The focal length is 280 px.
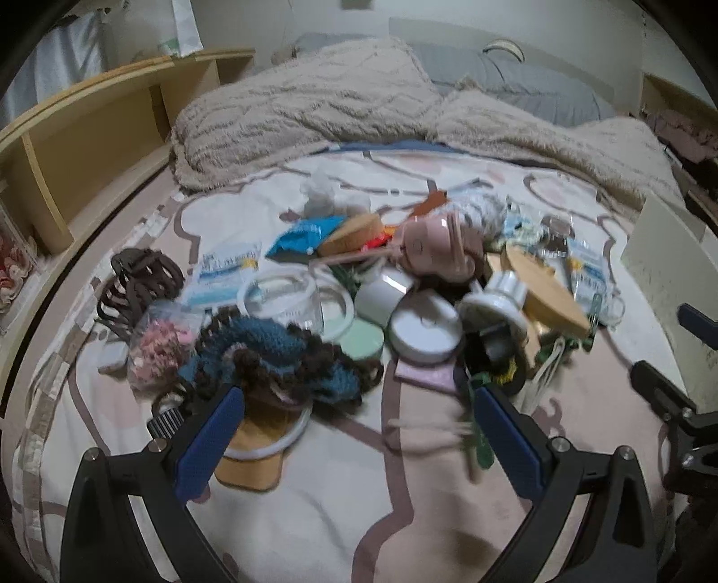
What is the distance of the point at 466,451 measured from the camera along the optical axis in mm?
139

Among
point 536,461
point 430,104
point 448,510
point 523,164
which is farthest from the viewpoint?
point 430,104

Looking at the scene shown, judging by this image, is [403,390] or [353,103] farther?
[353,103]

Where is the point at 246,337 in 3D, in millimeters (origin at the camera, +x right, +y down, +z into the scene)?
(-56, 15, 131)

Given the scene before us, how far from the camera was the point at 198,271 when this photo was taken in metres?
0.225

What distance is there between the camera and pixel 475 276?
190 millimetres

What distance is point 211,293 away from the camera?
0.636 feet

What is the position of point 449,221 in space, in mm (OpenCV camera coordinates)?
(56, -52, 154)

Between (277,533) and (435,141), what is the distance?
57.5 centimetres

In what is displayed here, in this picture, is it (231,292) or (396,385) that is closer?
(396,385)

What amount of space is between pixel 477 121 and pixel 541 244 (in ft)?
1.263

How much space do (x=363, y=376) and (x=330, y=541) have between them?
0.097 meters

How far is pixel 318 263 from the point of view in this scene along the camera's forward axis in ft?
0.688

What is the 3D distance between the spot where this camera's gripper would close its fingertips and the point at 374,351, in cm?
3.7

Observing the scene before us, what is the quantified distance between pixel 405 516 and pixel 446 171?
1.393 ft

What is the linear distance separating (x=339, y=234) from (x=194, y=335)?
13.9 cm

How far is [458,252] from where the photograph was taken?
0.154m

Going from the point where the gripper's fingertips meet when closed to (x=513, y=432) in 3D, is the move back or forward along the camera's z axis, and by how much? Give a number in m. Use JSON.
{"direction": "back", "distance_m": 0.057}

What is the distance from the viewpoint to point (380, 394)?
0.168m

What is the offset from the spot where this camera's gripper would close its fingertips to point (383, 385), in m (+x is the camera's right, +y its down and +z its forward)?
(0.018, 0.015, 0.041)

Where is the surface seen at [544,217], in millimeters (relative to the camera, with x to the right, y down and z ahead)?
(219, -105, 254)

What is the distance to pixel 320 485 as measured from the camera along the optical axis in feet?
0.420

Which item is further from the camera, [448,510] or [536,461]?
[448,510]

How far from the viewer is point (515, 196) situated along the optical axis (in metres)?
0.329

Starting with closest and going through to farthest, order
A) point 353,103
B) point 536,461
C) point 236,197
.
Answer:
point 536,461
point 236,197
point 353,103

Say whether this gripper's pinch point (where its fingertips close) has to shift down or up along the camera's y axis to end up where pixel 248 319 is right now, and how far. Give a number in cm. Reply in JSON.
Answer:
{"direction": "up", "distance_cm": 2.9}

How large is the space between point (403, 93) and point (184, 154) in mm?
492
